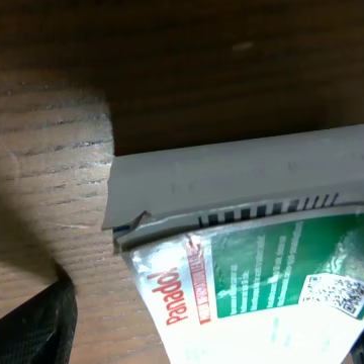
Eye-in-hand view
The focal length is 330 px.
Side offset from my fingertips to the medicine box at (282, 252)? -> right by 1.6 cm
